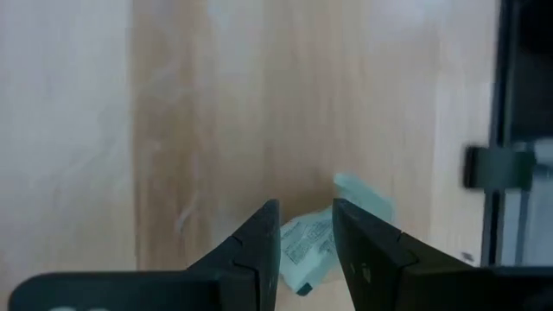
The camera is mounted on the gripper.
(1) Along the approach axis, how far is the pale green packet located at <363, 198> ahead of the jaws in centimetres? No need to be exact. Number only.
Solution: 2
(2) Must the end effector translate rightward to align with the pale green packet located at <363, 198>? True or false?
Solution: true
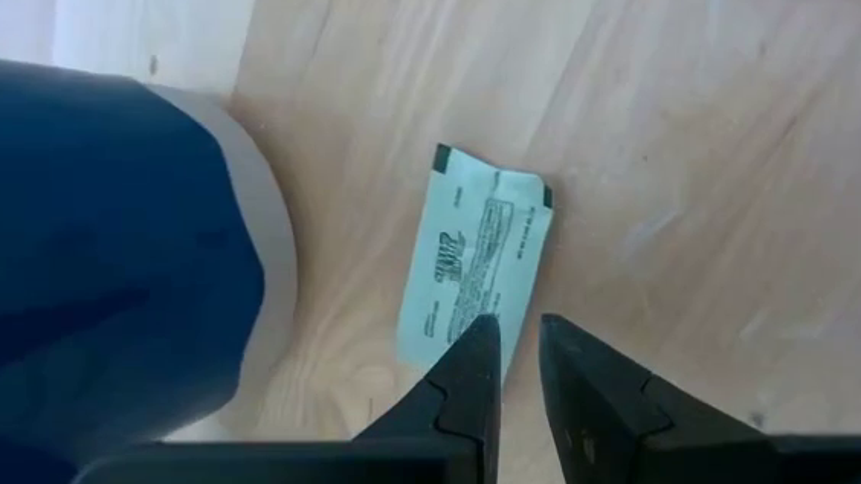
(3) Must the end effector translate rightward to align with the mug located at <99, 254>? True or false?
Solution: false
